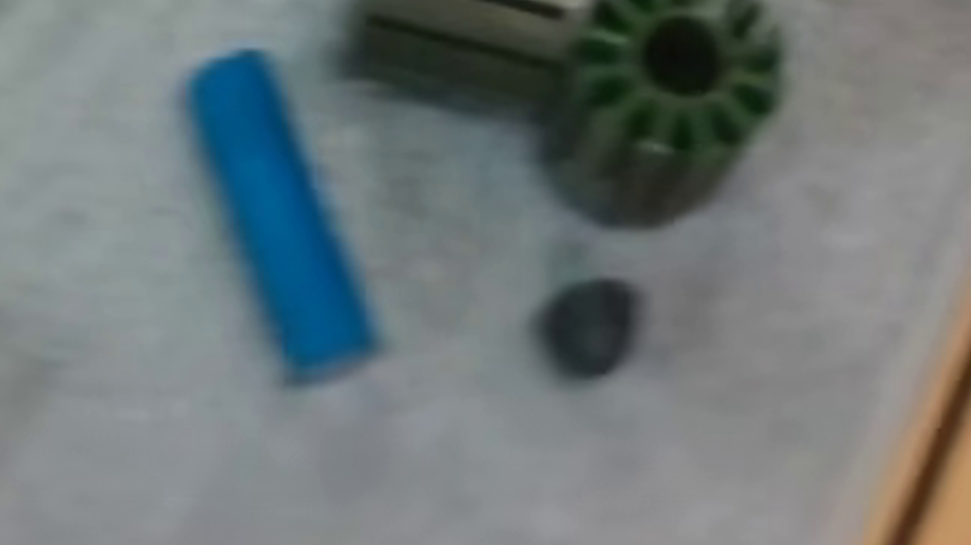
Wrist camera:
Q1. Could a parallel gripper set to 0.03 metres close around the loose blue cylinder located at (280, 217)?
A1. yes

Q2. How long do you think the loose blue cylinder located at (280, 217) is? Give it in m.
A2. 0.064

